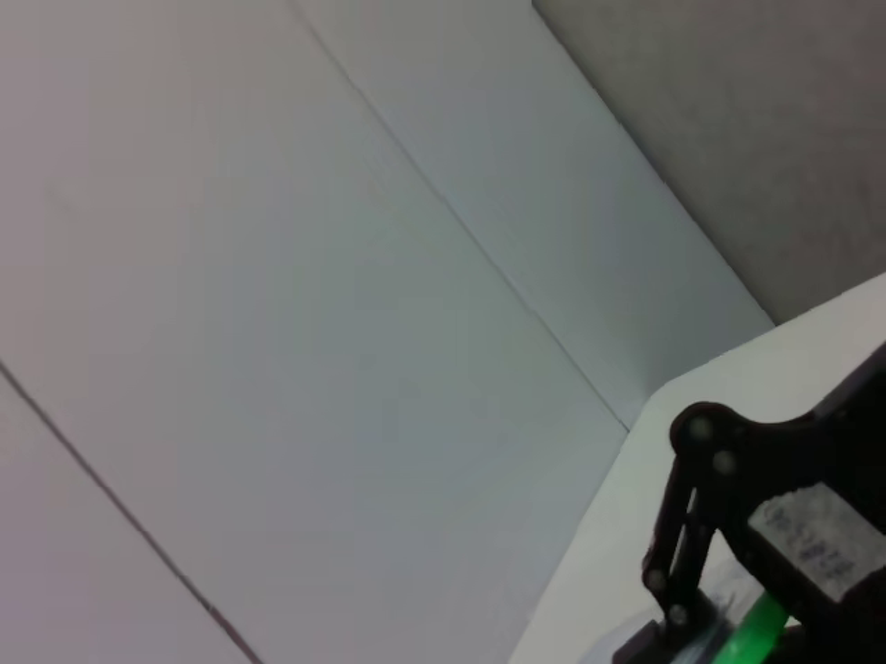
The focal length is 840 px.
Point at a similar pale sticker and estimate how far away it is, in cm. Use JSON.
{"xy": [810, 537], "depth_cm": 17.2}
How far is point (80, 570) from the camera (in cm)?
41.2
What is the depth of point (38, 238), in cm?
47.1
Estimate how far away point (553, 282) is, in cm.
73.5
